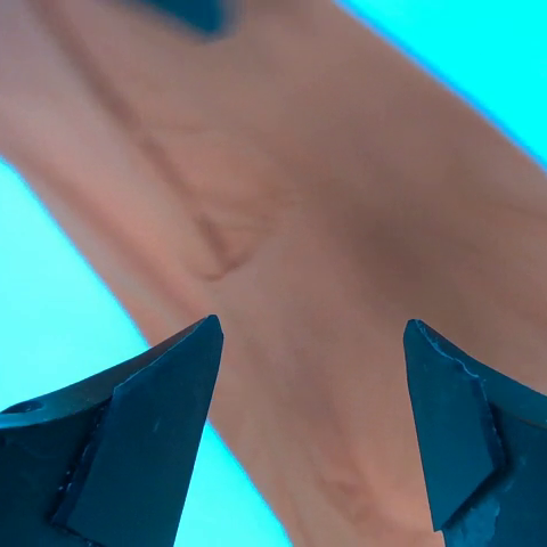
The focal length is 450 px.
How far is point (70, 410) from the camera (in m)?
0.072
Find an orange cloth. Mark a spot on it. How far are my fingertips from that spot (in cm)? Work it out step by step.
Where the fingertips would meet: at (311, 330), depth ≈ 14.9 cm
Orange cloth: at (276, 177), depth ≈ 25.5 cm
Forward = object depth − fingertip depth = 25.5 − 14.9 = 10.6 cm
Right of the fingertips ≈ -2.5 cm
Down from the fingertips ≈ -7.5 cm
Distance = √(forward² + right² + down²) = √(10.6² + (-2.5)² + (-7.5)²) = 13.2 cm
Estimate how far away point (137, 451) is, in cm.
8.7
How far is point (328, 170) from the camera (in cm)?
24.5
